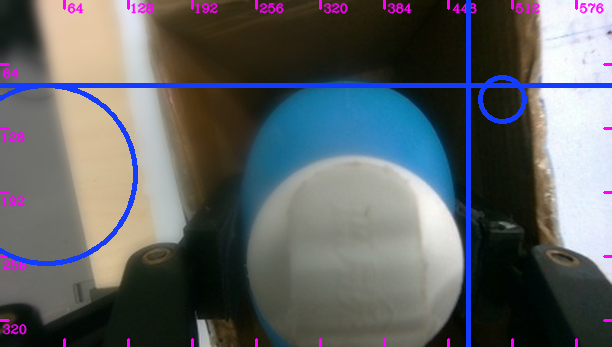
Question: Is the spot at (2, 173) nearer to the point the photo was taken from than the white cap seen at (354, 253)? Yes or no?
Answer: no

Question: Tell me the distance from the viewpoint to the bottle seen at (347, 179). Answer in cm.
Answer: 6.3 centimetres

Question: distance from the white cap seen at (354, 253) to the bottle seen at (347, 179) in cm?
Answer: 1.5 centimetres

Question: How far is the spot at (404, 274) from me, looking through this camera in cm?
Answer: 6.1 centimetres

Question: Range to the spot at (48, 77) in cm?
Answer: 103.0 centimetres

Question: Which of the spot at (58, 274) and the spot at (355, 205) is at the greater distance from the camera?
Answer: the spot at (58, 274)

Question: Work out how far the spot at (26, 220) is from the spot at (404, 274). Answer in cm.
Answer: 142.3 centimetres

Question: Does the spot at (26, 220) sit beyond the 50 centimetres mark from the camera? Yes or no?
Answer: yes

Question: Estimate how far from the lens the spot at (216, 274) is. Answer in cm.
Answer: 7.1 centimetres

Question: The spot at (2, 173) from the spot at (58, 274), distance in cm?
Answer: 40.2 centimetres

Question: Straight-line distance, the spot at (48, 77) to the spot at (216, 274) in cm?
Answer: 131.7 centimetres

